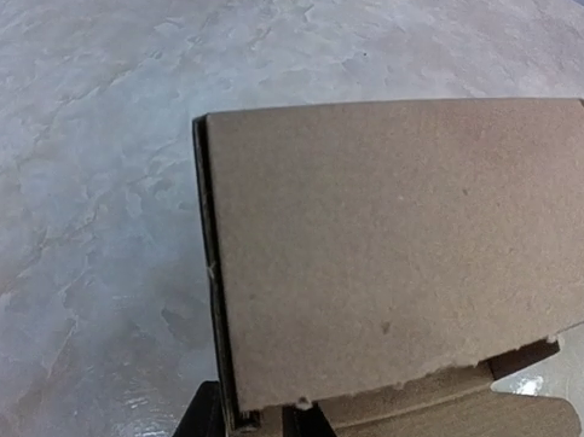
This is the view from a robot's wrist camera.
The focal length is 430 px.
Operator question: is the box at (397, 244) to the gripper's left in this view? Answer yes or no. no
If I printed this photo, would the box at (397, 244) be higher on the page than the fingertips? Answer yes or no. yes
